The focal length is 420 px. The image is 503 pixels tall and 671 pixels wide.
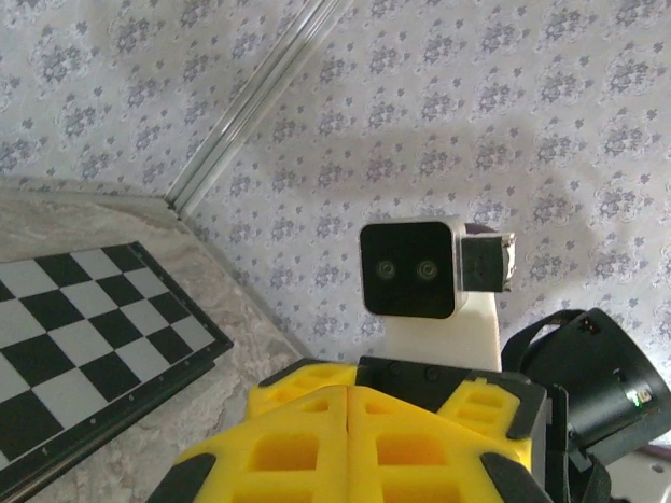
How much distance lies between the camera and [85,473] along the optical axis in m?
0.330

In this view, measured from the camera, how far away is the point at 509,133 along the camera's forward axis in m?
0.628

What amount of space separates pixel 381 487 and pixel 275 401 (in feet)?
0.286

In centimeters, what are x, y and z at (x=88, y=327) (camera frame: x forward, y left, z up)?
(38.4, 22.5, -7.0)

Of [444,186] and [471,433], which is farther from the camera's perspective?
[444,186]

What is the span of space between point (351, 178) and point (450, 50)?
249mm

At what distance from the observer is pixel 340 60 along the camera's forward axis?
700mm

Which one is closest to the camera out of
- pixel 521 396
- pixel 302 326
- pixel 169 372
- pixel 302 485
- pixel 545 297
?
pixel 302 485

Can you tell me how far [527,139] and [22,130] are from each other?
0.662 m

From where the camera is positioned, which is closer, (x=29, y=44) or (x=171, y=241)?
(x=29, y=44)

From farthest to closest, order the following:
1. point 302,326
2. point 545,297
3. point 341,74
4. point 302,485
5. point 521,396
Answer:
point 302,326 → point 341,74 → point 545,297 → point 521,396 → point 302,485

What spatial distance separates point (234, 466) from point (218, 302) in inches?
23.36

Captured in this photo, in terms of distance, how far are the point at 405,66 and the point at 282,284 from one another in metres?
0.423

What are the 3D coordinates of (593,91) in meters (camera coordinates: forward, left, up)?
(0.589, -0.366, 0.227)

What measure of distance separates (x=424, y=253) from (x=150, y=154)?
624 millimetres

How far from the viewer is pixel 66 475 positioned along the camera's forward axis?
0.320 meters

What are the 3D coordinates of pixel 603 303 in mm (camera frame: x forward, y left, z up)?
(607, -391, -75)

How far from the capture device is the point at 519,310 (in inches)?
25.34

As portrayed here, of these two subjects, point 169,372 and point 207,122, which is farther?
point 207,122

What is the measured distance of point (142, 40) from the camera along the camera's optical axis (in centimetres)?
51.3

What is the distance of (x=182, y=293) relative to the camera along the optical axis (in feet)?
1.686

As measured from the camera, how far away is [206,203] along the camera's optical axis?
31.74 inches

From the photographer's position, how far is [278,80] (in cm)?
72.3
